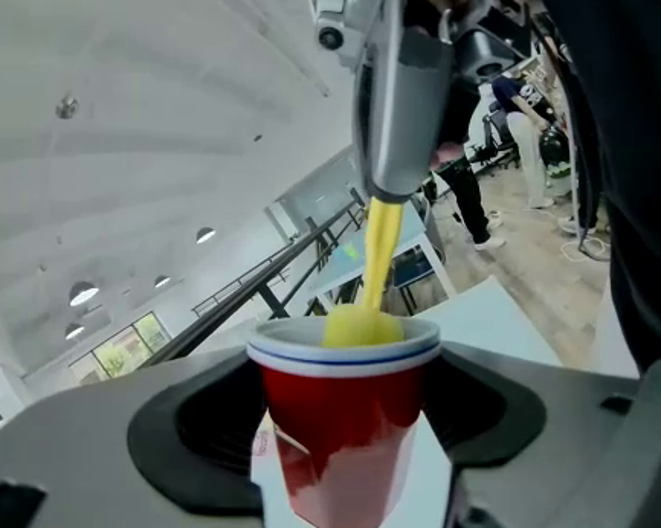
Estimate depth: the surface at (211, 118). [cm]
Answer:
around 327.4 centimetres
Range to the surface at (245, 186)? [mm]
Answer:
around 5377 millimetres
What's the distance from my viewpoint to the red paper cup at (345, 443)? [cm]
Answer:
around 6.9 centimetres
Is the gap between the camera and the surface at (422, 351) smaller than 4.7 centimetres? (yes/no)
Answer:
no
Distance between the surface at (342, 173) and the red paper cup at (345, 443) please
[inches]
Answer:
around 227.6 inches
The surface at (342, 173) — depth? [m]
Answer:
around 5.362 metres
